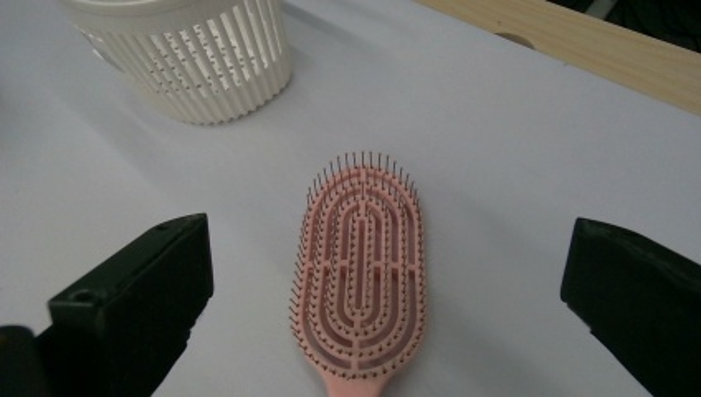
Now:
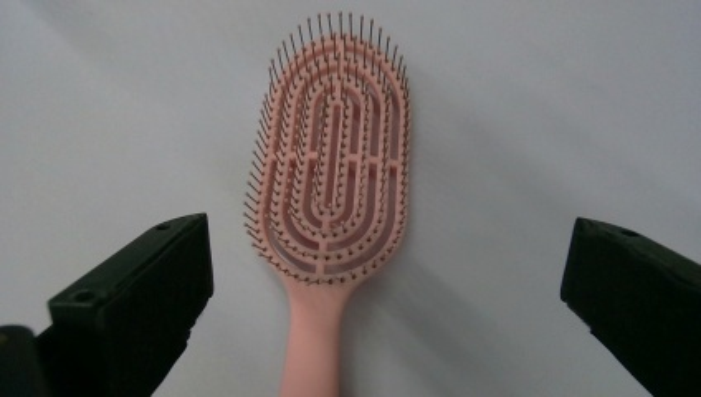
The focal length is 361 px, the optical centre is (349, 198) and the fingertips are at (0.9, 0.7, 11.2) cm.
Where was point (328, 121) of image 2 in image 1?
[355, 234]
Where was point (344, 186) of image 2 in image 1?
[371, 289]
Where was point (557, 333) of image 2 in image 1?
out of view
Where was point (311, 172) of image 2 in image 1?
[343, 278]
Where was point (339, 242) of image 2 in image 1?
[370, 339]
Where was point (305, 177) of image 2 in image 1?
[337, 282]
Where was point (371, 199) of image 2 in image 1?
[395, 299]
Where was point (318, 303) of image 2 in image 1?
[354, 395]
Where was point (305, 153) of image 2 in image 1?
[337, 261]
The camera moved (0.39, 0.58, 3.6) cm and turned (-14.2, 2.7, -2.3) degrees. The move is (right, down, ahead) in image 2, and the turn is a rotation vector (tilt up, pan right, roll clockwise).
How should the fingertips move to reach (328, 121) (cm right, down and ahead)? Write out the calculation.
In image 1: (355, 234)
Lens distortion: small
With the camera's turn undone = (355, 234) rotated by (14.2, -2.7, 2.3) degrees = (338, 144)
Parallax in y = 144 - 121 = 23 px
Pixels from centre = 144 - 198 = -54 px
Depth = (focal length * move down - pixels from centre * move ahead) / parallax = (361 * 0.58 - (-54) * 3.6) / 23 = (209.38 - (-194.4)) / 23 = 403.78 / 23 = 17.6 cm
Right of the camera = (x - centre x) * depth / focal length = (328 - 349) * 17.6 / 361 = -1.0 cm
Down from the camera = (y - centre y) * depth / focal length = (121 - 198) * 17.6 / 361 = -3.8 cm
From the fingertips = (right, down, depth) - fingertips = (-1.0, -3.8, 17.6) - (0.9, 0.7, 11.2) = (-1.9, -4.5, 6.4) cm
Between the fingers? no
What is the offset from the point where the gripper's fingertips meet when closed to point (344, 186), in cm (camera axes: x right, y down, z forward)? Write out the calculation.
In image 1: (371, 289)
Lens distortion: small
With the camera's turn undone = (371, 289) rotated by (14.2, -2.7, 2.3) degrees = (352, 198)
Parallax in y = 198 - 186 = 12 px
Pixels from centre = 198 - 198 = 0 px
Depth = (focal length * move down - pixels from centre * move ahead) / parallax = (361 * 0.58 - 0 * 3.6) / 12 = (209.38 - 0) / 12 = 209.38 / 12 = 17.4 cm
Right of the camera = (x - centre x) * depth / focal length = (344 - 349) * 17.4 / 361 = -0.2 cm
Down from the camera = (y - centre y) * depth / focal length = (186 - 198) * 17.4 / 361 = -0.6 cm
From the fingertips = (right, down, depth) - fingertips = (-0.2, -0.6, 17.4) - (0.9, 0.7, 11.2) = (-1.1, -1.3, 6.2) cm
Between the fingers? no
